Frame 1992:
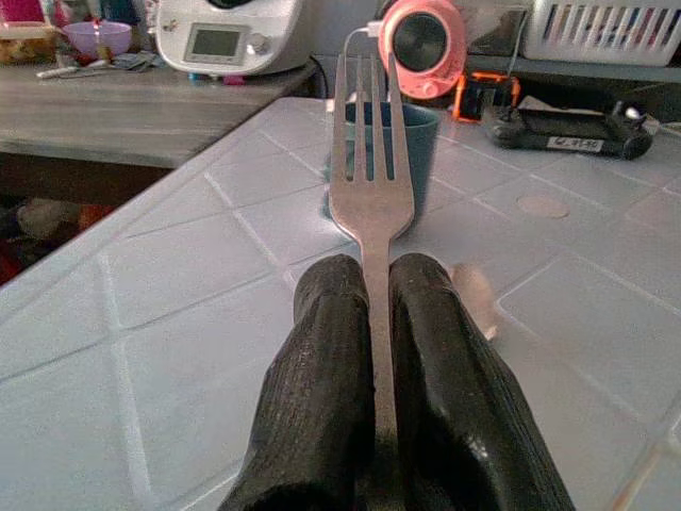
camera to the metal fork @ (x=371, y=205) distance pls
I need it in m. About 0.120 metres.
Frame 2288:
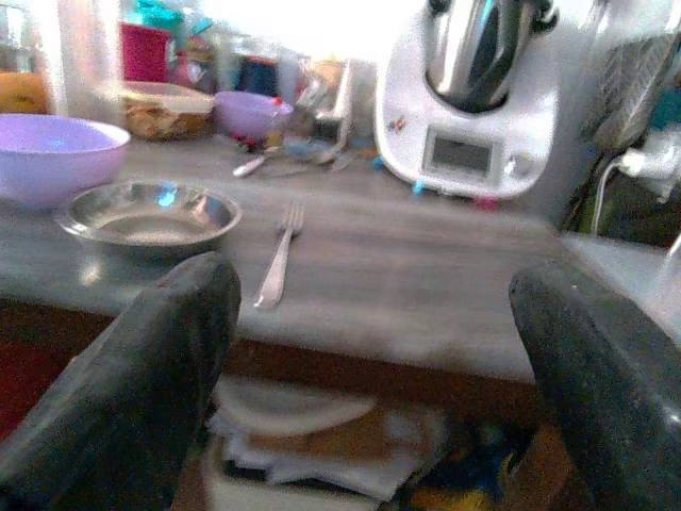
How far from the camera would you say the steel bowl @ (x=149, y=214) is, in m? Somewhere near 0.397 metres.
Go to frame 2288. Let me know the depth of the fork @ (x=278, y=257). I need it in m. 0.379 metres from the camera.
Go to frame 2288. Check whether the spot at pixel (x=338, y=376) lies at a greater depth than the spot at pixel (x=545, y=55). nope
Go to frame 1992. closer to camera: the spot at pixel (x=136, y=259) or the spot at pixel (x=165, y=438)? The spot at pixel (x=165, y=438) is in front.
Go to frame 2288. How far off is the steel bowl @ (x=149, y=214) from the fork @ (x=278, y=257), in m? Around 0.129 metres.
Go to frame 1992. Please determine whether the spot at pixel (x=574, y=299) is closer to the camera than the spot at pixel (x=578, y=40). yep
